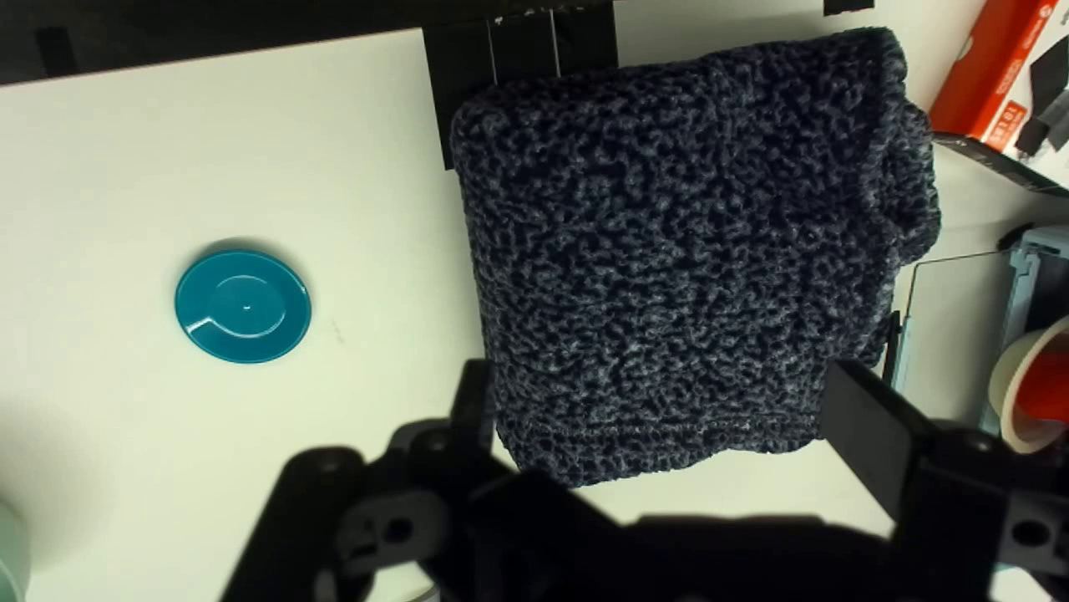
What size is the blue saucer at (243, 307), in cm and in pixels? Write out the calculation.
Real size ~ 9.5 cm
Edge pixels: (242, 249), (242, 363)
Size in pixels = 363 - 249 = 114 px
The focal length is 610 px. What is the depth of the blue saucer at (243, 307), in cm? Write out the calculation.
Distance from the camera = focal length * real size / size in pixels = 610 * 9.5 / 114 = 50.8 cm
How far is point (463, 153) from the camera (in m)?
0.409
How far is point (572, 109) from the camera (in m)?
0.386
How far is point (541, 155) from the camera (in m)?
0.385
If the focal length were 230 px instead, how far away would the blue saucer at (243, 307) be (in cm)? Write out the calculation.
Distance from the camera = focal length * real size / size in pixels = 230 * 9.5 / 114 = 19.2 cm
